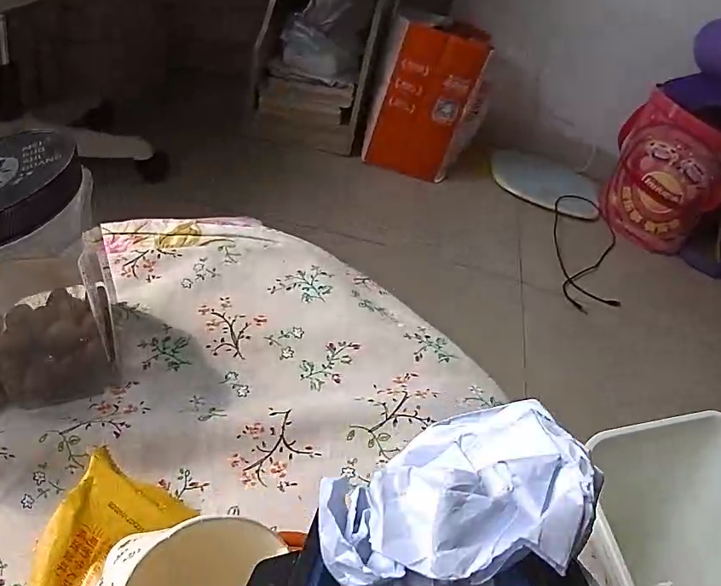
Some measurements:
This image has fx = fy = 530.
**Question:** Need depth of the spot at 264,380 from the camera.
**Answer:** It's 35.3 centimetres away.

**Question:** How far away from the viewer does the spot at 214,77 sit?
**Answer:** 136.9 centimetres from the camera.

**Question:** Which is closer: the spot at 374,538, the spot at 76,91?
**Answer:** It looks like the spot at 374,538 is nearer.

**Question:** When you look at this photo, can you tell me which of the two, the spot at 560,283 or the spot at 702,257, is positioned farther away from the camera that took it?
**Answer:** The spot at 702,257, by depth.

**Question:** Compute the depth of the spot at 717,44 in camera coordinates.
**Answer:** That's 83.1 centimetres.

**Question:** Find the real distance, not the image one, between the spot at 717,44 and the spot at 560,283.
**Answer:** It comes to 65.0 centimetres.

